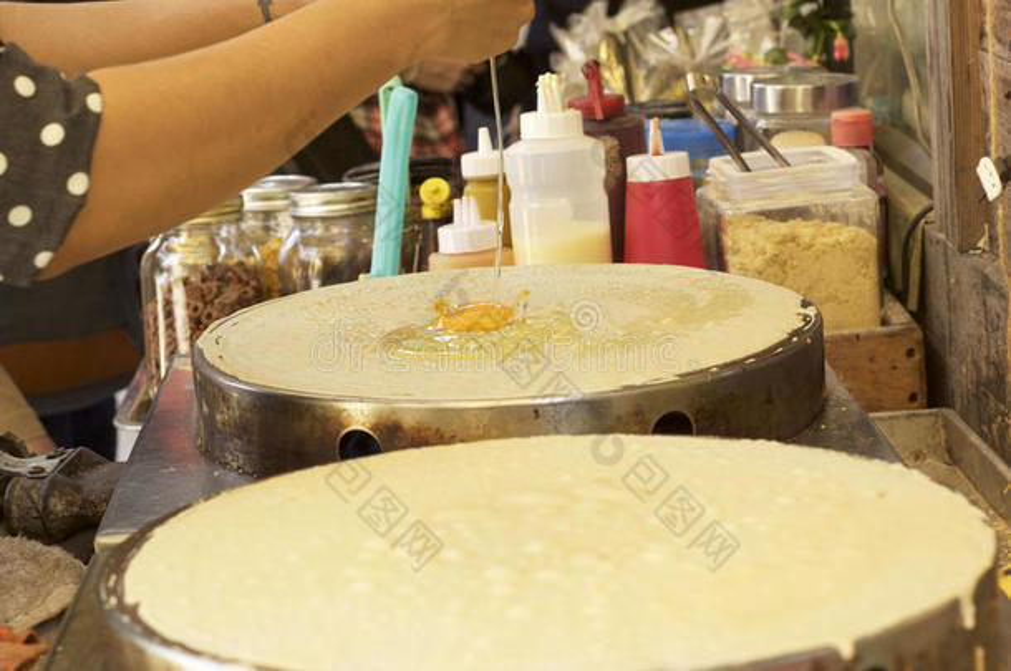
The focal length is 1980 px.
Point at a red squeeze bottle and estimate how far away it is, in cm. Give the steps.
Position in the image: (614, 144)
Endpoints: (599, 63), (620, 260)
Size in the image = sqrt((620 - 599)^2 + (260 - 63)^2) = 198 px
True size: about 17.2 cm
Distance = focal length * true size / size in the image = 1980 * 17.2 / 198 = 172.0 cm
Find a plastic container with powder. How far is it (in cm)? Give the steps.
Position in the image: (799, 231)
Endpoints: (711, 169), (879, 287)
Size in the image = sqrt((879 - 711)^2 + (287 - 169)^2) = 205 px
True size: about 16.2 cm
Distance = focal length * true size / size in the image = 1980 * 16.2 / 205 = 156.5 cm
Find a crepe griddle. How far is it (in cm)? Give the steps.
Position in the image: (517, 380)
Endpoints: (199, 385), (821, 345)
Size in the image = sqrt((821 - 199)^2 + (385 - 345)^2) = 623 px
True size: about 37.6 cm
Distance = focal length * true size / size in the image = 1980 * 37.6 / 623 = 119.5 cm
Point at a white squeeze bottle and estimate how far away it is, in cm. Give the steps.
Position in the image: (557, 186)
Endpoints: (546, 75), (565, 262)
Size in the image = sqrt((565 - 546)^2 + (262 - 75)^2) = 188 px
True size: about 15.2 cm
Distance = focal length * true size / size in the image = 1980 * 15.2 / 188 = 160.1 cm
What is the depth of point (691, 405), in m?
1.148
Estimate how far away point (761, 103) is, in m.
1.901
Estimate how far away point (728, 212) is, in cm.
157.0
